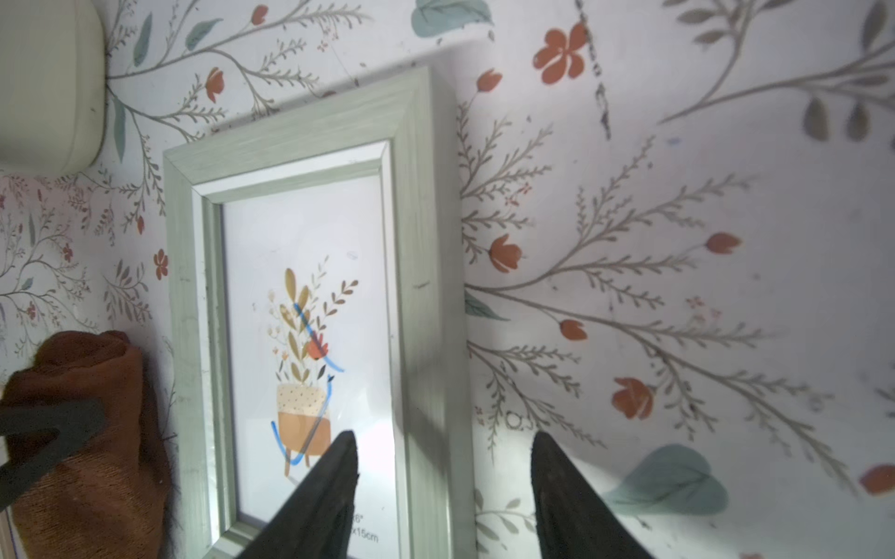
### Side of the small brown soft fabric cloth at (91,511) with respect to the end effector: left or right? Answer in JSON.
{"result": "left"}

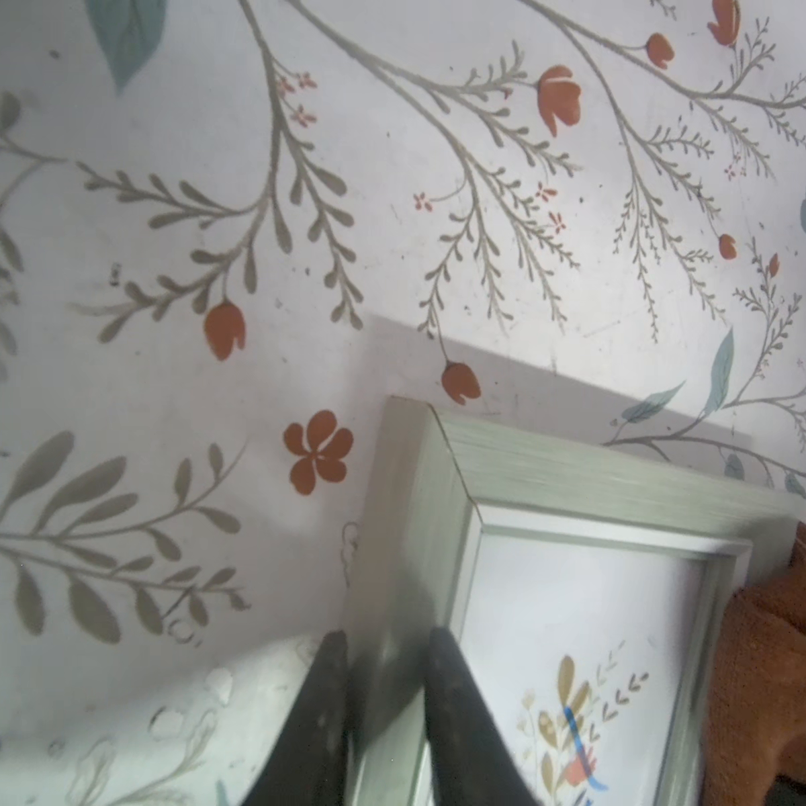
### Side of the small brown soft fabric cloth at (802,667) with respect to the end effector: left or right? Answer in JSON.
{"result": "right"}

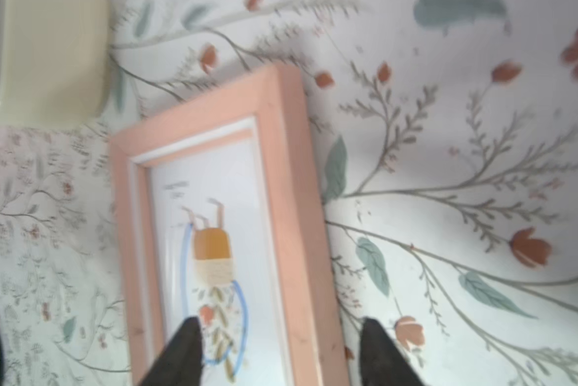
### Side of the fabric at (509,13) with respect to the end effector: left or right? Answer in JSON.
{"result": "right"}

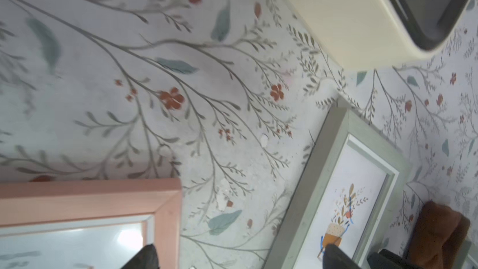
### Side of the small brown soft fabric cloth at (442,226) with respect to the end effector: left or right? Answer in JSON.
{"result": "right"}

